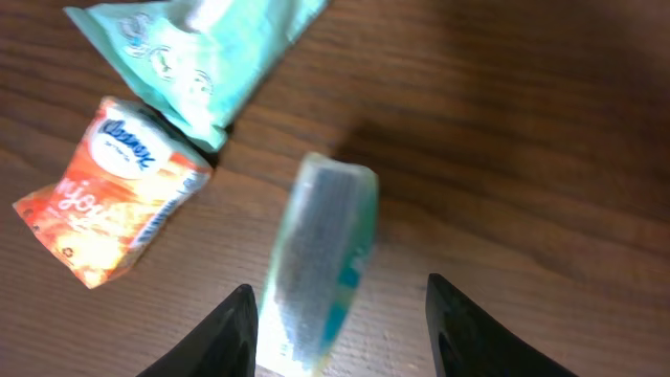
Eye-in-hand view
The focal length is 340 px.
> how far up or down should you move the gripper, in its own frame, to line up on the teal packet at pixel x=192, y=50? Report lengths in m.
up by 0.064 m
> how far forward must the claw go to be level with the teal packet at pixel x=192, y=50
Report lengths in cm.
7.9 cm
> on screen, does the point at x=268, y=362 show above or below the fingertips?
below
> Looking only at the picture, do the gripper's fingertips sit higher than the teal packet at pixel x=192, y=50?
no
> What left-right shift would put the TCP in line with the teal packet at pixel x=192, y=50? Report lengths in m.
left by 0.058 m
